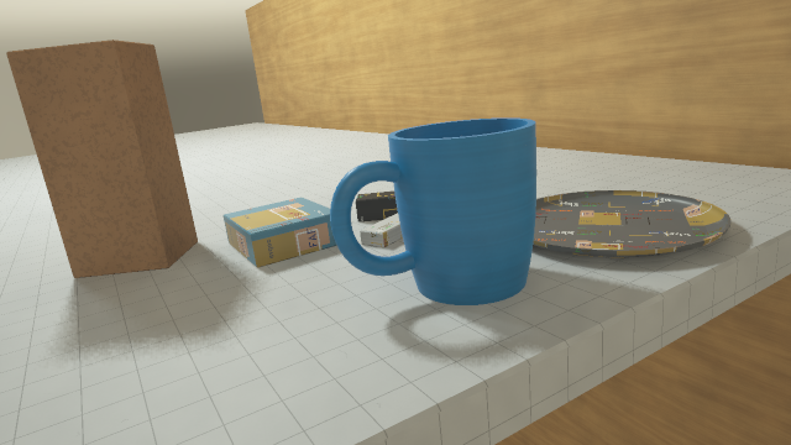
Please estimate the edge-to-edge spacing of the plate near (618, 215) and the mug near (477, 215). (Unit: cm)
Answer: 2
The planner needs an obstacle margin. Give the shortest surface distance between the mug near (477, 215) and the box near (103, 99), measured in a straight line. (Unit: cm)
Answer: 16
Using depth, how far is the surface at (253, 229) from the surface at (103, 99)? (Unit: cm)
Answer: 12
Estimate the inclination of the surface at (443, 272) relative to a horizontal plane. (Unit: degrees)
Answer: 81
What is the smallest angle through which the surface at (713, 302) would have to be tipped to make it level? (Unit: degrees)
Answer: 90
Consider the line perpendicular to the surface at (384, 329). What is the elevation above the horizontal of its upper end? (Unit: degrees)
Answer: 90
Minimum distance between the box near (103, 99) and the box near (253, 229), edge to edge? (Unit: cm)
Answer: 3
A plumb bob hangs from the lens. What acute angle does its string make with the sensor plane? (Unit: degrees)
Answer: 16
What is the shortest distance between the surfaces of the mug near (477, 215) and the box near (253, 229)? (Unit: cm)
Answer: 8
